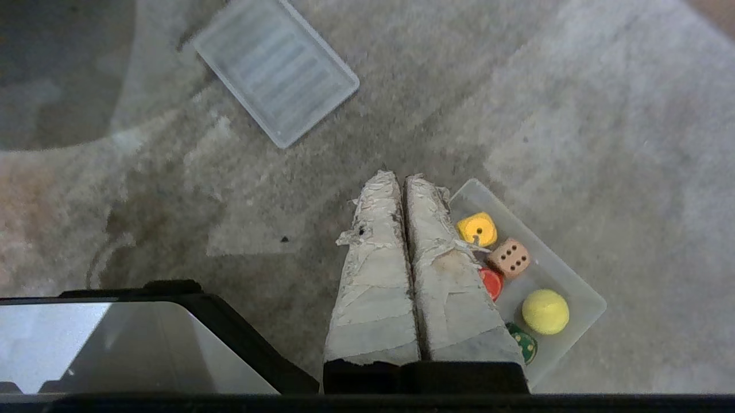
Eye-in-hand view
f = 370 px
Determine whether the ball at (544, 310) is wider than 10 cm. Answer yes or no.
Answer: no
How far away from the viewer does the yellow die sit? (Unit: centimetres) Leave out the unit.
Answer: 55.3
